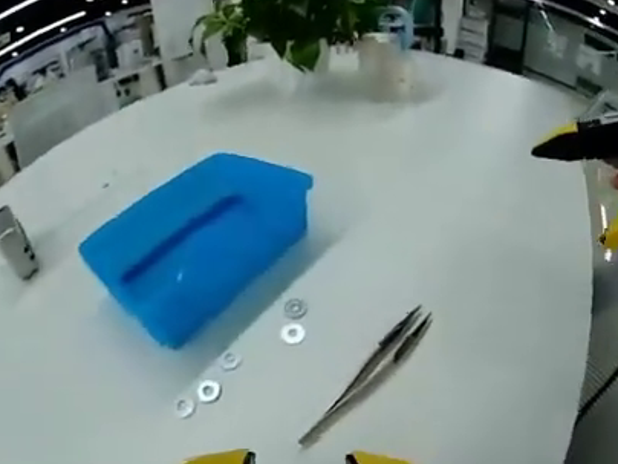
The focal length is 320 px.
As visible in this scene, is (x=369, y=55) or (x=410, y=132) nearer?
(x=410, y=132)

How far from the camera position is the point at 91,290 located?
0.831 feet

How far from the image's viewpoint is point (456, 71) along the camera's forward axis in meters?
0.999

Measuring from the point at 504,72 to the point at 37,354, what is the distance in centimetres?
176.2

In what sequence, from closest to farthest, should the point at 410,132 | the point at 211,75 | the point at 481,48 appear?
1. the point at 410,132
2. the point at 211,75
3. the point at 481,48

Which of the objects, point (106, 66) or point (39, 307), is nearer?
point (39, 307)

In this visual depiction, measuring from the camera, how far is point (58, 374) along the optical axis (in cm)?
18.3

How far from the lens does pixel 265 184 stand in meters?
0.303

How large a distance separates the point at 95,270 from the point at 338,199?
9.23 inches

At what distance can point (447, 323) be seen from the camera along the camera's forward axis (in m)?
0.206

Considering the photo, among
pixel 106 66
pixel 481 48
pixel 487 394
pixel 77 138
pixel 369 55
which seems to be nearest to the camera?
pixel 487 394

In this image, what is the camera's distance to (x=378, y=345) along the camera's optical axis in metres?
0.196

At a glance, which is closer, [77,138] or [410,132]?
[410,132]

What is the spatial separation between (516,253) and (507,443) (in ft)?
0.591

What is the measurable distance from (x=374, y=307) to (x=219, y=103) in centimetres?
62.8

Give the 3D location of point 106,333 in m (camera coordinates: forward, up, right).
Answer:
(0.215, -0.074, -0.165)

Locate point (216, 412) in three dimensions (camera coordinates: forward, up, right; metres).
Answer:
(0.165, -0.106, -0.056)

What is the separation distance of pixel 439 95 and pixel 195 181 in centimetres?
62.6

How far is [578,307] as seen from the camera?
0.206 metres

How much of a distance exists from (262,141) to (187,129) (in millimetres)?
195

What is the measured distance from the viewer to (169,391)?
176 millimetres

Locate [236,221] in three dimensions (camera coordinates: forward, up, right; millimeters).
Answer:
(305, 11, -69)

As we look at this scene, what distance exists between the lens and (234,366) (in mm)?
190
